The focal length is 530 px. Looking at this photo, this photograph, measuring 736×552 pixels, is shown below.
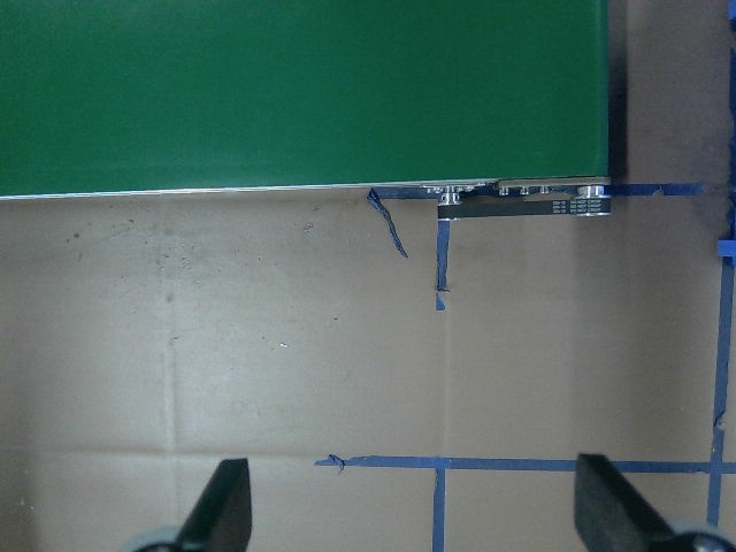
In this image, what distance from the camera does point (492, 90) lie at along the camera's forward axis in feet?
1.257

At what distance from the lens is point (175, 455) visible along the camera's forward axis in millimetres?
495

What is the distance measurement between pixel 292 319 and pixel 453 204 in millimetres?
176

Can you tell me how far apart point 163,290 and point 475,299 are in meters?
0.278

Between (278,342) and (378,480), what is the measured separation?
154mm

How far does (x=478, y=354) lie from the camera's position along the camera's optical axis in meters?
0.468

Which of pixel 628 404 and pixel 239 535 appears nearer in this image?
pixel 239 535

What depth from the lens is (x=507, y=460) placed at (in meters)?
0.474

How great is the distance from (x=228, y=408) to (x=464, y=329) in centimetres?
22.5

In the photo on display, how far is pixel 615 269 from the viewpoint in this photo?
45.4 centimetres

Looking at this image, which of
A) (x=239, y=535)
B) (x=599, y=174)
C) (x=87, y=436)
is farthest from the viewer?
(x=87, y=436)

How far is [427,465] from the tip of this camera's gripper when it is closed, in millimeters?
341

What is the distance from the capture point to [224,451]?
492mm

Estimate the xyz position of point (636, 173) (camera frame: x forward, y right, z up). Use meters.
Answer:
(0.446, 0.222, 0.086)

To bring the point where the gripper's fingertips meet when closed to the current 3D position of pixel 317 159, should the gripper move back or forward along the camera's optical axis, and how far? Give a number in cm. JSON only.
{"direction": "forward", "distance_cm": 23.4}

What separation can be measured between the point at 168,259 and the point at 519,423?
1.129 ft

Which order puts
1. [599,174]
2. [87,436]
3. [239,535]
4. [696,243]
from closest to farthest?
[239,535]
[599,174]
[696,243]
[87,436]

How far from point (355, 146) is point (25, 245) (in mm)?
326

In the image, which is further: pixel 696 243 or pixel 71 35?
pixel 696 243

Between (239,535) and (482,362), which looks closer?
(239,535)

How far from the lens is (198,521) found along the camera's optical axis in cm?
11.3

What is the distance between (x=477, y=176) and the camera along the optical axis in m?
0.387

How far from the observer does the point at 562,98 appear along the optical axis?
1.248 ft

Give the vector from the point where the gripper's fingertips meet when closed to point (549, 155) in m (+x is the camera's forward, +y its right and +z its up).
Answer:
(0.223, 0.116, 0.144)

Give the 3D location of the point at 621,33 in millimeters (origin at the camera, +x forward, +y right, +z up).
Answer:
(438, 206, 199)

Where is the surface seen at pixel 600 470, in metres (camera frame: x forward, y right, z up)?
(0.132, 0.057, -0.048)

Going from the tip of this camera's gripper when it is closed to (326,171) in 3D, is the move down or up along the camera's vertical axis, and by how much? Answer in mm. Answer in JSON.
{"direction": "up", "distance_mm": 134}
